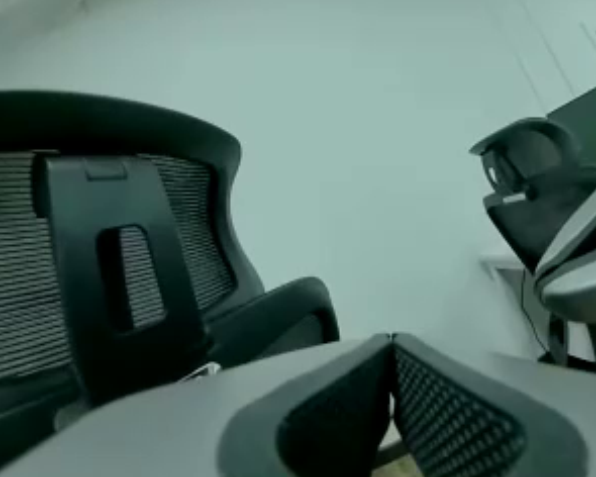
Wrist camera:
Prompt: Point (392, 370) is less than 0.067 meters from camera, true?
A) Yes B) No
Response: B

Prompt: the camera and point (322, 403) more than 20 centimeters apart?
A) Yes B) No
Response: B

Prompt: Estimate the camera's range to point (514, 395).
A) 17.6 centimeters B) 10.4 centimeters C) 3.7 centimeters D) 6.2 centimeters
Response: D

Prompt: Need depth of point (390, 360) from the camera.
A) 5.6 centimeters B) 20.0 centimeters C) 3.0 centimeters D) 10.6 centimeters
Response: D

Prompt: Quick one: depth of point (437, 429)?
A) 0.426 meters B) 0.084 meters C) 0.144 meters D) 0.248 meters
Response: B

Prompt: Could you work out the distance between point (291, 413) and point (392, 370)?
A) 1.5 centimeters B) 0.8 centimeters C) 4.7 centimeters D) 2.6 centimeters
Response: C

